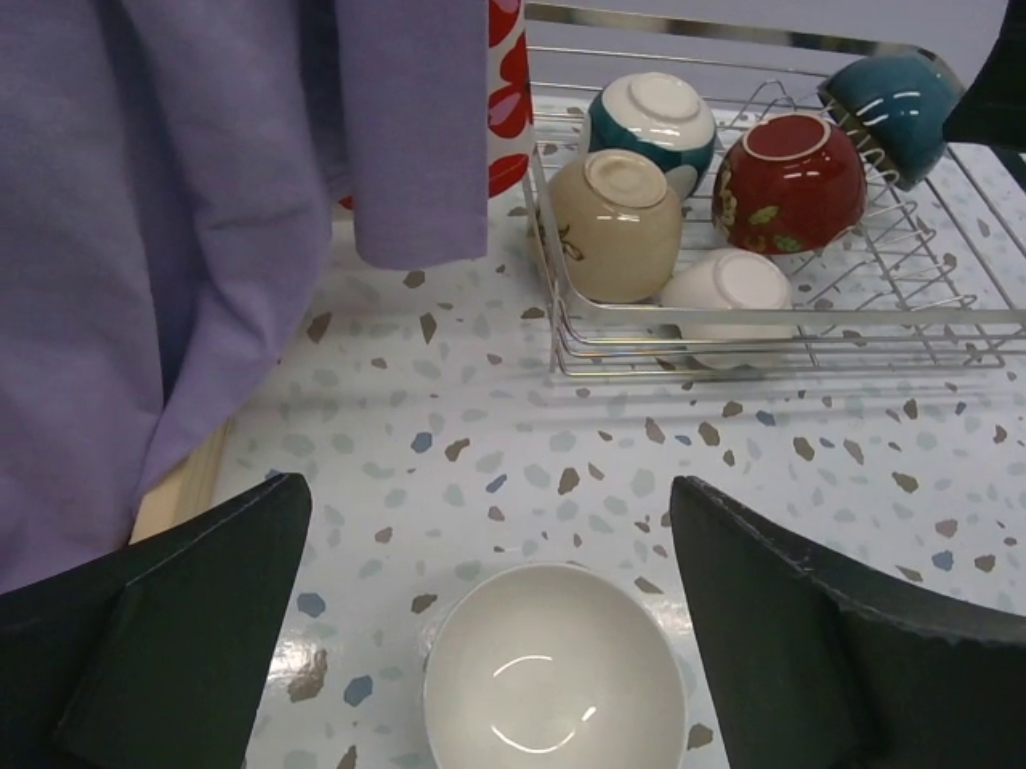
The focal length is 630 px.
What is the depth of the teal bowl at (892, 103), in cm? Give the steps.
Real size ≈ 10.3 cm
Edges: (860, 59), (940, 155)
Size in pixels = √((940 - 860)² + (155 - 59)²) = 125 px
Distance from the camera = focal length × real size / size in pixels = 630 × 10.3 / 125 = 51.9 cm
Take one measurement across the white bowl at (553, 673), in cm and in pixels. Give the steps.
Real size ≈ 11.5 cm
Edges: (427, 666), (675, 666)
Size in pixels = 675 - 427 = 248 px
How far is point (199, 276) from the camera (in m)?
0.286
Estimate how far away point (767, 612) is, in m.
0.094
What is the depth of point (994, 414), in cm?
49.2
